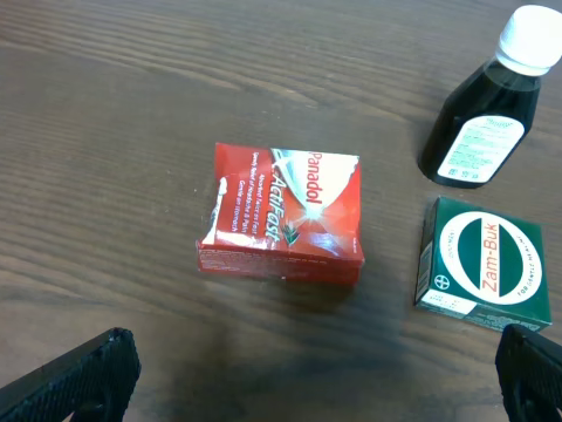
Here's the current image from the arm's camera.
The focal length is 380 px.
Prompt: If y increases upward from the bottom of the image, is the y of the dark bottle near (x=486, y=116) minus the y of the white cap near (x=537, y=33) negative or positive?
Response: Negative.

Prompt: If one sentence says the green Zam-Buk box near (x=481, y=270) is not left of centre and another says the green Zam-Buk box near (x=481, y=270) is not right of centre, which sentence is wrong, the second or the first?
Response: The second.

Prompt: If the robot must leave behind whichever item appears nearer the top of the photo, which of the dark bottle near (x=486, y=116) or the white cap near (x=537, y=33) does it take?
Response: The dark bottle.

